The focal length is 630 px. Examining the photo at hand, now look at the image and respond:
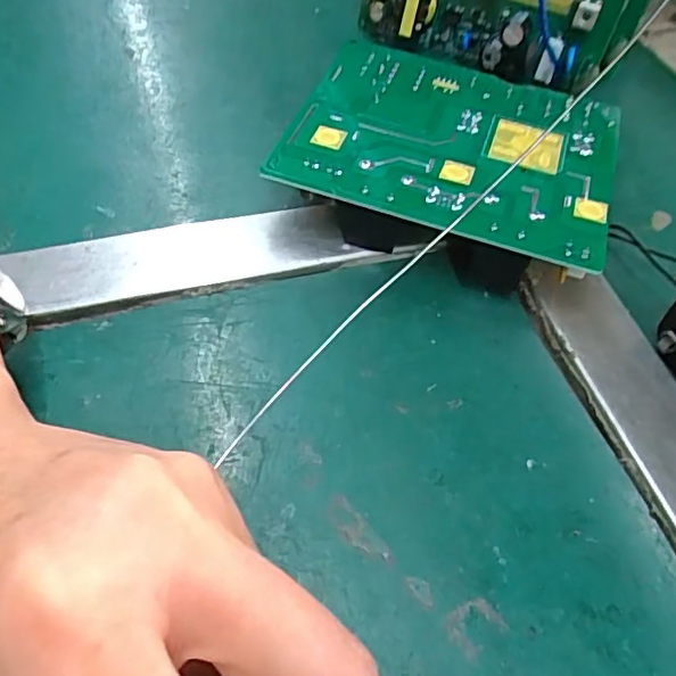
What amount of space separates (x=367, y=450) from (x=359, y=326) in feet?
0.165

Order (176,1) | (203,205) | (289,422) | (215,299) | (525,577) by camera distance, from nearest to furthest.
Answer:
(525,577)
(289,422)
(215,299)
(203,205)
(176,1)

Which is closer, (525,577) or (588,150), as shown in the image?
(525,577)

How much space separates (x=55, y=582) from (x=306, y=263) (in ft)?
0.562

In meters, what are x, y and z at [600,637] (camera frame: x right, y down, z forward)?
(0.075, 0.086, 0.182)

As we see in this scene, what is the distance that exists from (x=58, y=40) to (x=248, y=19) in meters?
0.101

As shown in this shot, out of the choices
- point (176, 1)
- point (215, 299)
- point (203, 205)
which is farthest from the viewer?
point (176, 1)

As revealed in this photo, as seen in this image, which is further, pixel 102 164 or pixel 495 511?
pixel 102 164

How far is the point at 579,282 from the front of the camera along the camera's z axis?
24.9 cm

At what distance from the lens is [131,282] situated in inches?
9.22

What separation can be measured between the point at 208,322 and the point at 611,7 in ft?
0.814

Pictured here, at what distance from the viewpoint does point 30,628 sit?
90 mm

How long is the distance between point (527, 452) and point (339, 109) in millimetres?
160

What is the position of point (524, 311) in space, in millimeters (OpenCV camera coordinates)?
(73, -10, 248)

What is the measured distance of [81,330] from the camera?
8.97 inches

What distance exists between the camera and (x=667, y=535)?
0.645 feet

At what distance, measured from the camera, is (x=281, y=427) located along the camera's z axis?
0.210m

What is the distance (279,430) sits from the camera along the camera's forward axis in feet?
0.686

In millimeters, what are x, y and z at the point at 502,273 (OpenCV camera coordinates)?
(66, -26, 254)

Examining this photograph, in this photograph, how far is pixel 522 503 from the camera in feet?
0.667

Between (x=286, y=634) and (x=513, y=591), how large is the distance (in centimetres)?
10.7

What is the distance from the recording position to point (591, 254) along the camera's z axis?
8.88 inches

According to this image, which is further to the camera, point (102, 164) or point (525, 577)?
point (102, 164)
